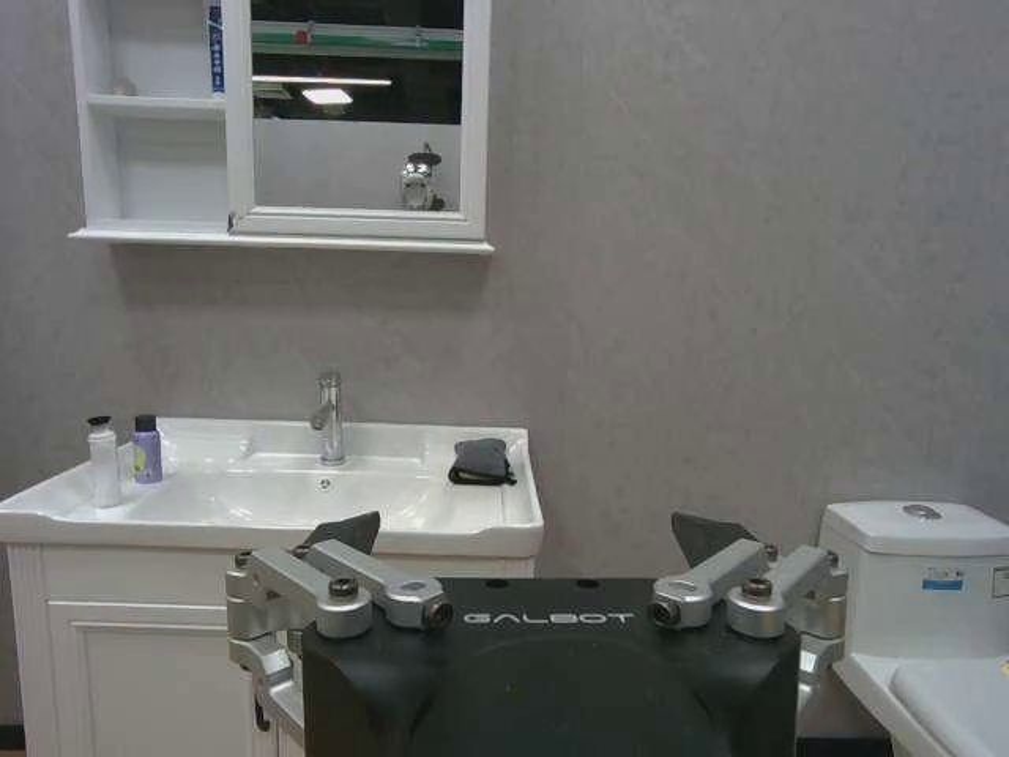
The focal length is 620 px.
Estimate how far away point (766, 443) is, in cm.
133.3
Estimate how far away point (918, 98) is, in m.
1.214
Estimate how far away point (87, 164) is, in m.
1.138
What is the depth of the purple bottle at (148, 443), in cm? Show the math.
Real size ~ 12.1 cm
Endpoints: (148, 415), (148, 483)
Apparent size = 483 - 415 = 68 px
Distance from the camera = focal length * real size / apparent size = 620 * 12.1 / 68 = 110.3 cm
